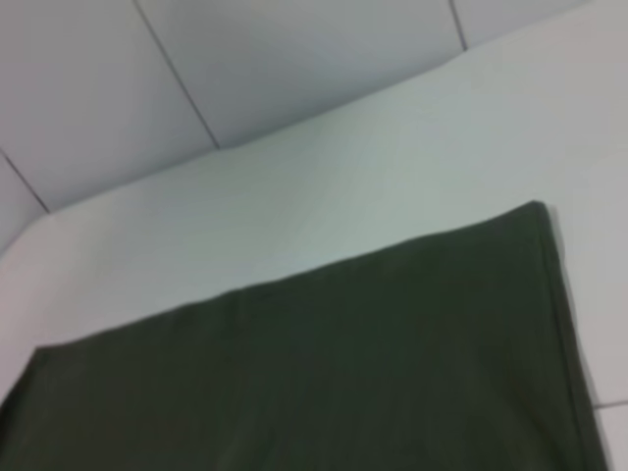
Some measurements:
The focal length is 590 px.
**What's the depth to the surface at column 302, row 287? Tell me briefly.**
The camera is 51.1 cm from the surface at column 302, row 287.

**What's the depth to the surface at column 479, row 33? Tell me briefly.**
The camera is 78.1 cm from the surface at column 479, row 33.

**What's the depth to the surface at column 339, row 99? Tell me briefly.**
The camera is 85.8 cm from the surface at column 339, row 99.

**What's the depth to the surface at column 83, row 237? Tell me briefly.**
The camera is 88.7 cm from the surface at column 83, row 237.

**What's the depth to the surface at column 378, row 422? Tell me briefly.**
The camera is 35.6 cm from the surface at column 378, row 422.

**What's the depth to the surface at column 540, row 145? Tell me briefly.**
The camera is 53.4 cm from the surface at column 540, row 145.

